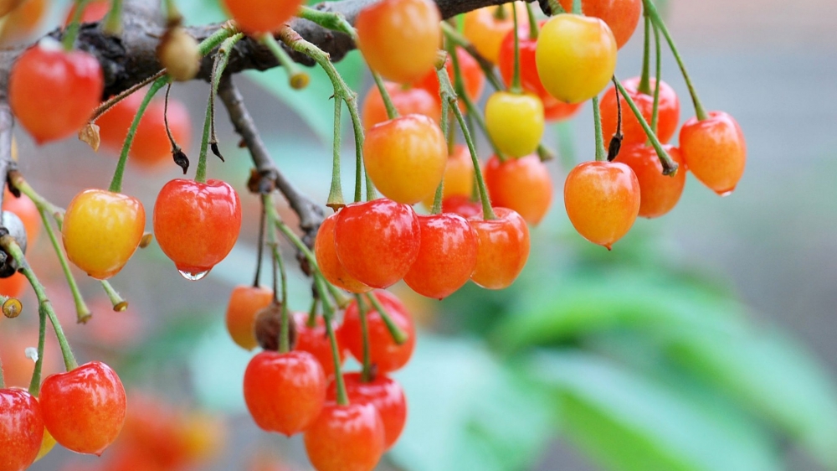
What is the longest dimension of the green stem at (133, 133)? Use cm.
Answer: 2.9
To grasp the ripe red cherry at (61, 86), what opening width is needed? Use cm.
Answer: 1.8
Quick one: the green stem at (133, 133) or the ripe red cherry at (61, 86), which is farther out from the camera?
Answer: green stem
